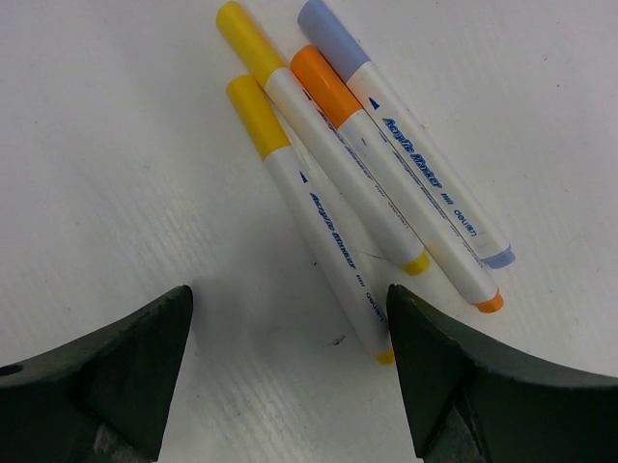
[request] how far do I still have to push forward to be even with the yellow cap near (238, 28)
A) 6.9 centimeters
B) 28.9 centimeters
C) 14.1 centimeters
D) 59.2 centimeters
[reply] A
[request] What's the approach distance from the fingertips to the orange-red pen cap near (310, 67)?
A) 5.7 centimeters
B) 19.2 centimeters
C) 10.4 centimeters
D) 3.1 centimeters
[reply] A
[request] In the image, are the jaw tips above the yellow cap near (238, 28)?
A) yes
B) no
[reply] B
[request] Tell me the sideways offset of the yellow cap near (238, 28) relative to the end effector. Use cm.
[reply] left 2.0 centimeters
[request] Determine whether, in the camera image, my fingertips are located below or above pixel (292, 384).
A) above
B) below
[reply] A
